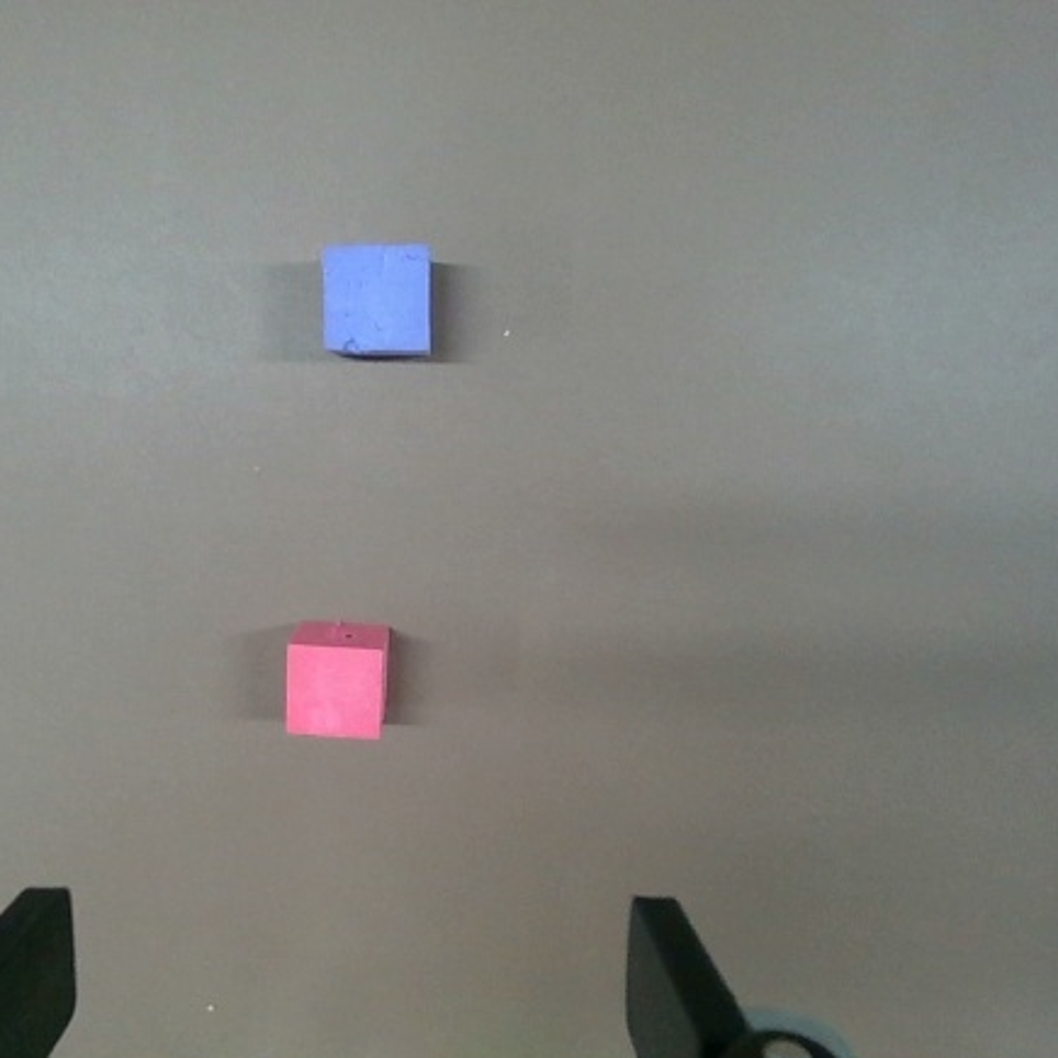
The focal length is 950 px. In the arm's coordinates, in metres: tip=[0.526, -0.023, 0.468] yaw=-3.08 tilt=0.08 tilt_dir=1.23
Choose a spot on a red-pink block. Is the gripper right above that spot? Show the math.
Red-pink block: pixel (336, 662)
Going straight down, the gripper lands at: (418, 572)
Offset right in the picture ≈ -0.050 m
Offset up in the picture ≈ -0.048 m
Picture right, in the arm's axes = (cos(yaw), sin(yaw)) = (cos(-3.08), sin(-3.08)) = (-0.998, -0.062)
Picture up, in the arm's axes = (-sin(yaw), cos(yaw)) = (0.062, -0.998)
Move = offset right × picture right + offset up × picture up = -0.050 × (-0.998, -0.062) + (-0.048) × (0.062, -0.998) = (0.047, 0.051) m
Goal = tip + move = (0.526, -0.023) + (0.047, 0.051) = (0.573, 0.028) m
Distance to move = √(0.047² + 0.051²) = 0.069 m
Lined up (within 0.02 m)? 0.069 ≥ 0.02, so no
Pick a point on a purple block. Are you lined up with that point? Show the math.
Purple block: pixel (373, 280)
Going straight down, the gripper lands at: (418, 572)
Offset right in the picture ≈ -0.022 m
Offset up in the picture ≈ 0.179 m
Picture right, in the arm's axes = (cos(yaw), sin(yaw)) = (cos(-3.08), sin(-3.08)) = (-0.998, -0.062)
Picture up, in the arm's axes = (-sin(yaw), cos(yaw)) = (0.062, -0.998)
Move = offset right × picture right + offset up × picture up = -0.022 × (-0.998, -0.062) + 0.179 × (0.062, -0.998) = (0.033, -0.177) m
Goal = tip + move = (0.526, -0.023) + (0.033, -0.177) = (0.559, -0.200) m
Distance to move = √(0.033² + (-0.177)²) = 0.180 m
Lined up (within 0.02 m)? 0.180 ≥ 0.02, so no
